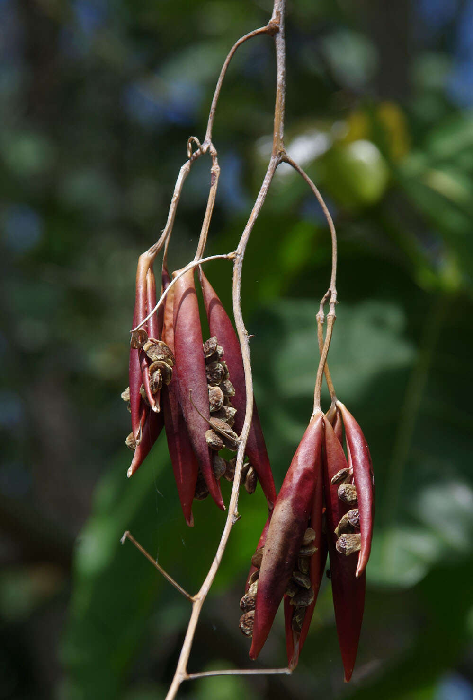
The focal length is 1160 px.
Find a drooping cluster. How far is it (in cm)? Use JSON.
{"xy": [311, 534], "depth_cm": 22.6}
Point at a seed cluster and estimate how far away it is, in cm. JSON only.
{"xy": [221, 421], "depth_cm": 23.2}
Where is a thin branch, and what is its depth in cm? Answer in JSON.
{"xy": [156, 564], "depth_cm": 21.2}
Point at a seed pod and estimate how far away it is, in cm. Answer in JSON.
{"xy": [341, 563], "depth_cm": 22.5}
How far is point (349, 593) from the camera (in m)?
0.23
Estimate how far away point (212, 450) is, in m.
0.23
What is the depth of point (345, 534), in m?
0.22
